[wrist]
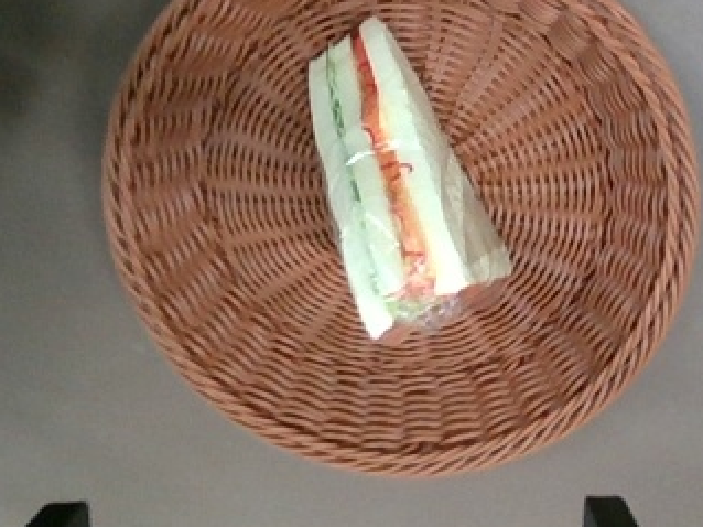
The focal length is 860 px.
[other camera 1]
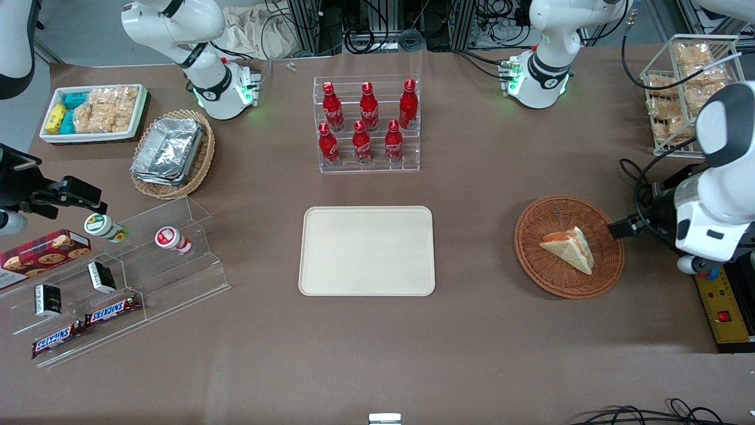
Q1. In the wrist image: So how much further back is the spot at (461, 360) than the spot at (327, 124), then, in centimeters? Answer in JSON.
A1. {"result_cm": 8.2}

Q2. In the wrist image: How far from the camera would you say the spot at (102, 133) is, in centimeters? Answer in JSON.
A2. {"result_cm": 48.6}

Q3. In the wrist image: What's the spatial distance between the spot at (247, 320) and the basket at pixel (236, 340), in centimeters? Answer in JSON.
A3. {"result_cm": 1.4}

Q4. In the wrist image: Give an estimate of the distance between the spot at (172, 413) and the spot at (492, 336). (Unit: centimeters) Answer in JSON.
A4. {"result_cm": 20.4}

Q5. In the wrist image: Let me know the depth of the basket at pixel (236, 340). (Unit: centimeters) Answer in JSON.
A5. {"result_cm": 48.7}

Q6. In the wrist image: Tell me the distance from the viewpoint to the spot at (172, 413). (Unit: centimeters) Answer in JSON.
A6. {"result_cm": 54.8}

